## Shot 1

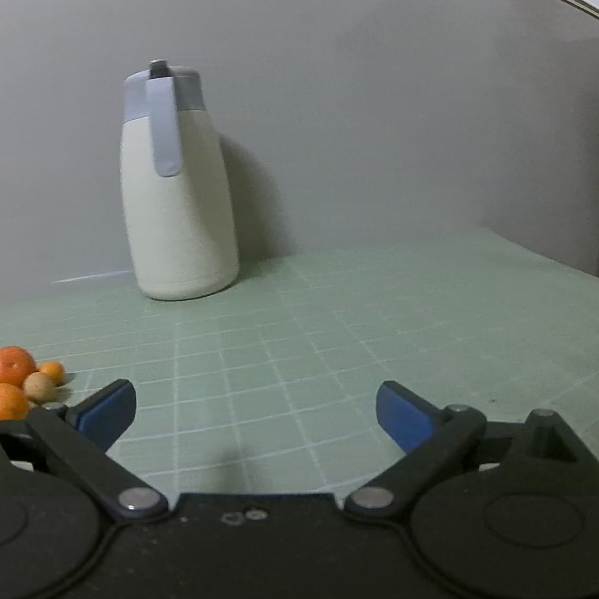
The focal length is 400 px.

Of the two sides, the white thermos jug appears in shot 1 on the left.
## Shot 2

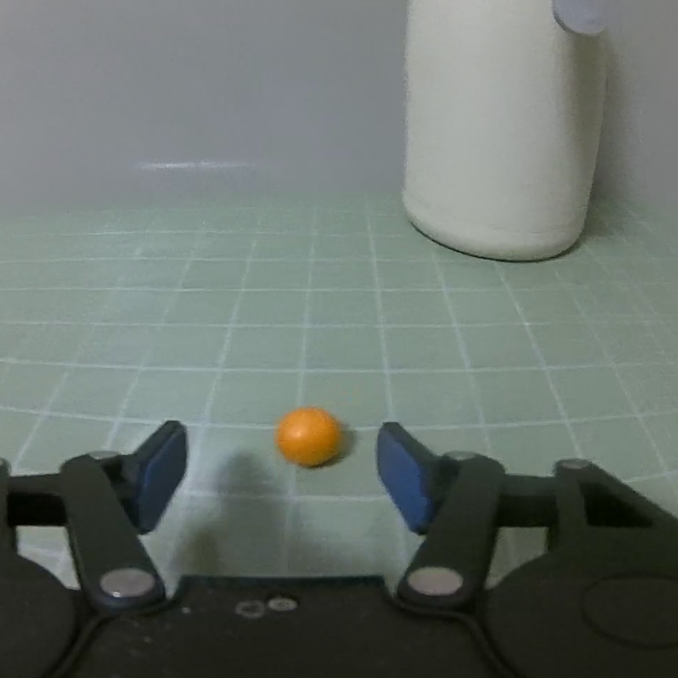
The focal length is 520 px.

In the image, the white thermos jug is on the right.
